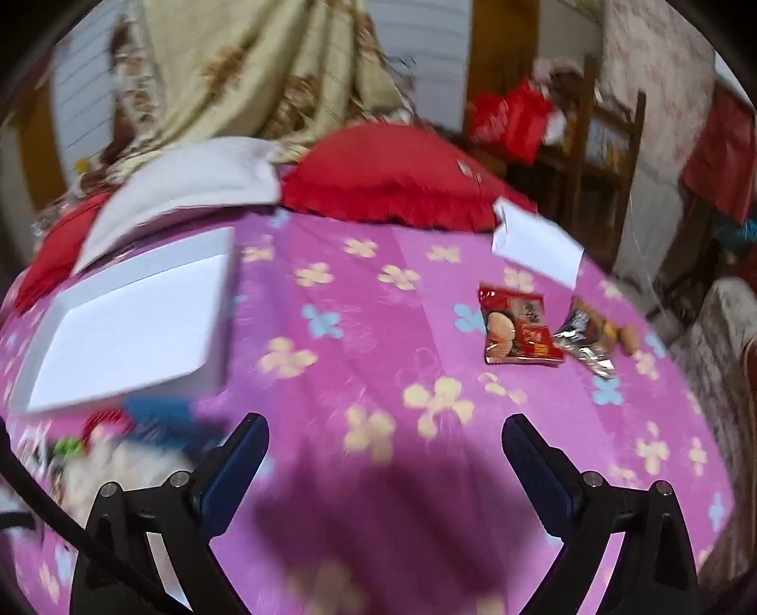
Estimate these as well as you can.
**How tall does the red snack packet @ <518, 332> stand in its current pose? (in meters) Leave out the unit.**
0.016

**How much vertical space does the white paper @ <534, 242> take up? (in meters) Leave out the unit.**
0.036

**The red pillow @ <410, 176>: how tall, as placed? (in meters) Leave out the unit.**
0.097

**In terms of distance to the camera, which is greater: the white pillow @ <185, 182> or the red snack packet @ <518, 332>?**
white pillow

